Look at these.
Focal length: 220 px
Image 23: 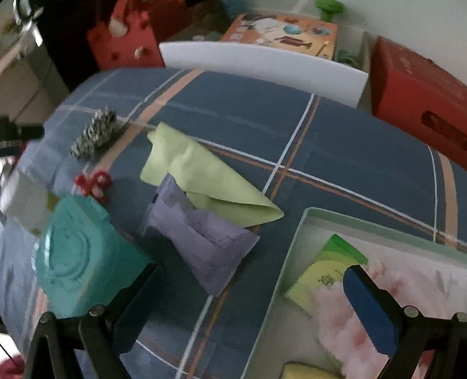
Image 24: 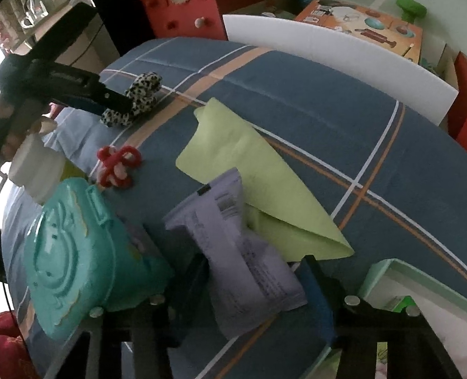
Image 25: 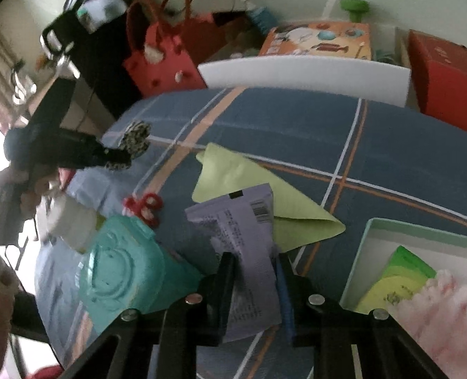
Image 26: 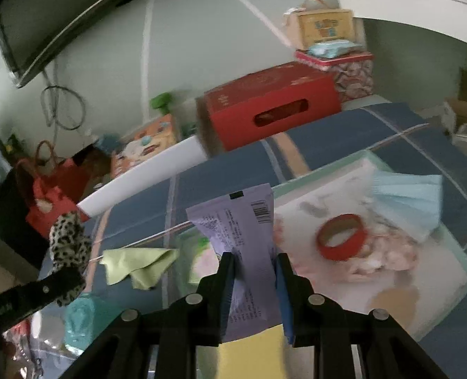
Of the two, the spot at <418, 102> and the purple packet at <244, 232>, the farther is the spot at <418, 102>.
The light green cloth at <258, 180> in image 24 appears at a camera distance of 152 mm.
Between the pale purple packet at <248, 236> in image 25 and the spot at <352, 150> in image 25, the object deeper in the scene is the spot at <352, 150> in image 25.
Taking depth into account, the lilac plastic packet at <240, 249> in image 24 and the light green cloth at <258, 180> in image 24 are 56 mm apart.
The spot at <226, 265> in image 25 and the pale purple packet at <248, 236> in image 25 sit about 23 mm from each other.
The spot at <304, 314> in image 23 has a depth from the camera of 143 mm.
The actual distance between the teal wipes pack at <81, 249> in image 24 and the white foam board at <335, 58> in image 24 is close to 339 mm.
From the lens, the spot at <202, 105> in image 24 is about 220 mm away.
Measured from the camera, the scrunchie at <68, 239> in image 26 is 125 mm away.
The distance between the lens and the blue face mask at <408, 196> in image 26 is 171 mm.
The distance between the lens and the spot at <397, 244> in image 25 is 126 mm.
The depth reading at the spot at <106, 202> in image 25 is 305 mm.
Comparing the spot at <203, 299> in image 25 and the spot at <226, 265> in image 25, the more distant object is the spot at <226, 265> in image 25.
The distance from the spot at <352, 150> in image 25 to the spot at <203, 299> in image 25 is 197 mm.
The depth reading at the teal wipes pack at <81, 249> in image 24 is 72 mm.
